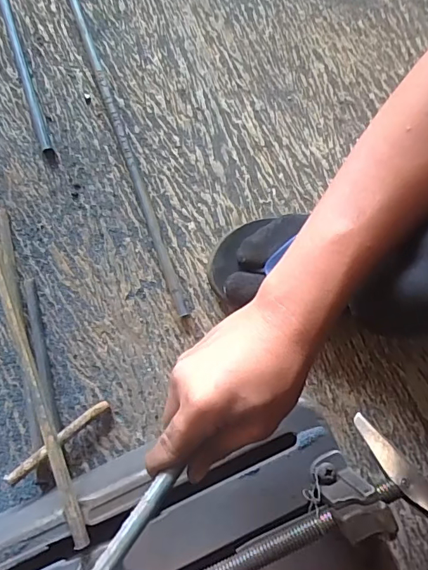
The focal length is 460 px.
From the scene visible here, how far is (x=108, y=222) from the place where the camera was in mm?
507

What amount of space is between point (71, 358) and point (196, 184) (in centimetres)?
23.7

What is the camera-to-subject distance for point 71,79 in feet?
1.728

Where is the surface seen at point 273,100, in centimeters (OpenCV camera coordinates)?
(7.2, -22.3, 54.2)

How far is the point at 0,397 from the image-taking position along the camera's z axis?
476 millimetres

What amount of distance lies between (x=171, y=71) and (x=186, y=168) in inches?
4.95

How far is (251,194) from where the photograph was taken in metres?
0.522

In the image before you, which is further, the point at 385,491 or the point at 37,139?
the point at 37,139

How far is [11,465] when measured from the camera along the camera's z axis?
46.9cm

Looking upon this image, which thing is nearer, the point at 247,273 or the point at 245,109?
the point at 247,273

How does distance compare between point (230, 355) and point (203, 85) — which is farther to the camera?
point (203, 85)

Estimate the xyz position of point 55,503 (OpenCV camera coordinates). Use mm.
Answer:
(-144, 197, 420)

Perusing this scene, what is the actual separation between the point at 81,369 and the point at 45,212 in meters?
0.180

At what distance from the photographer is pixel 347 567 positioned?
0.419 meters

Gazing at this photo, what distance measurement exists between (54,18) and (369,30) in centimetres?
39.3

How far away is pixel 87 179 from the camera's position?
511 millimetres

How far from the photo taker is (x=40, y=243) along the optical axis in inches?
19.65

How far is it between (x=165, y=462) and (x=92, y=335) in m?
0.233

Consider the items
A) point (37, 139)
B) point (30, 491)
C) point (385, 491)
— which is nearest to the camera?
point (385, 491)

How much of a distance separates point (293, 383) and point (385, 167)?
14.2 centimetres

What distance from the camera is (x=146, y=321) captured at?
49.7 centimetres

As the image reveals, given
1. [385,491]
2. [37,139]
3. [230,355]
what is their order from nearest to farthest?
[230,355], [385,491], [37,139]

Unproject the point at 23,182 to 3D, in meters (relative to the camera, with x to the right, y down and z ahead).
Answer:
(-0.217, -0.117, 0.505)
